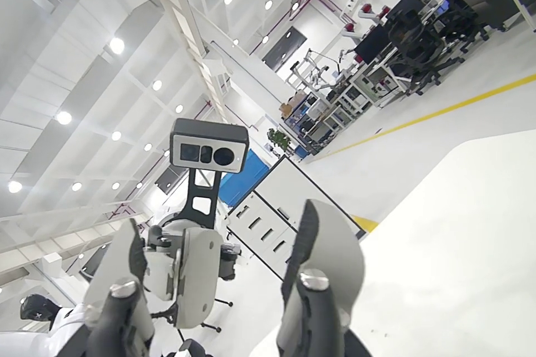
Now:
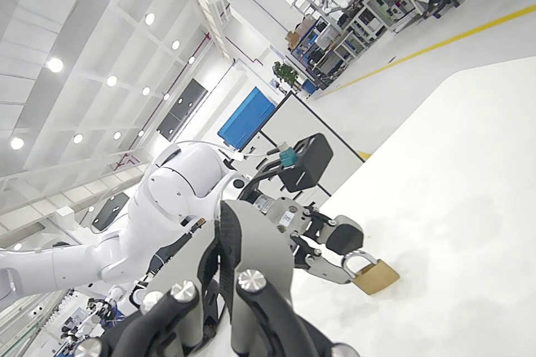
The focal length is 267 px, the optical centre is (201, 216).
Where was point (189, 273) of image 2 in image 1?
moved
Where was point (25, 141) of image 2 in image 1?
[24, 185]
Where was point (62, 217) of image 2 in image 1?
[48, 264]
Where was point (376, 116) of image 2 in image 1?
[367, 182]
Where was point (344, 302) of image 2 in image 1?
out of view
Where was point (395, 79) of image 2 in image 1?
[383, 148]
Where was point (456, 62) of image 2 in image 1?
[442, 134]
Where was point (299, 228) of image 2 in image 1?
hidden
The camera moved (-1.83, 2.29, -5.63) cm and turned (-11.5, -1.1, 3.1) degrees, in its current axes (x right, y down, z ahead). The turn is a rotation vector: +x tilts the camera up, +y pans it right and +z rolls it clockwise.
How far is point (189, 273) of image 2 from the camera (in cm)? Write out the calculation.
In image 1: it moved, so can't triangulate
Depth by eye ≈ 9.7 cm
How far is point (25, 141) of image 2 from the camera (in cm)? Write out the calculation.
In image 1: (24, 185)
Lens distortion: too large to triangulate
Depth by eye ≈ 409.0 cm
